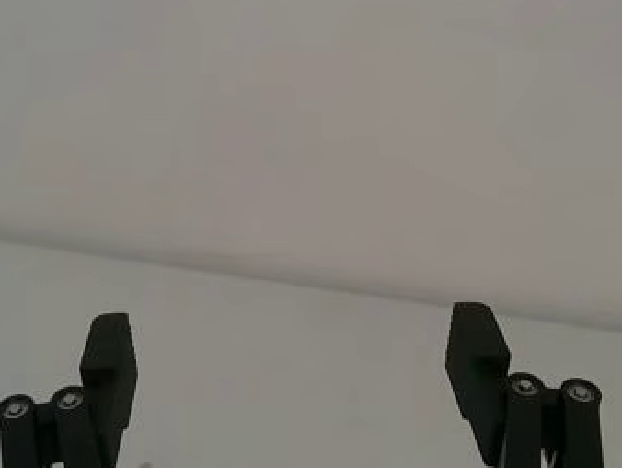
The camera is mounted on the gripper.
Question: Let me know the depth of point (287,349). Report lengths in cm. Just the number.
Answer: 42.7

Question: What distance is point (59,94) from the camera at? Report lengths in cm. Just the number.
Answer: 45.4

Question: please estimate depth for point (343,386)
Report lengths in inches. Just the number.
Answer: 15.8

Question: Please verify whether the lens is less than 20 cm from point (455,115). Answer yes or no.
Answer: no

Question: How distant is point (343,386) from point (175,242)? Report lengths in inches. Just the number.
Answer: 6.5

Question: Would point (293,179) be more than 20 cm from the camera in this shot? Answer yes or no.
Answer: yes

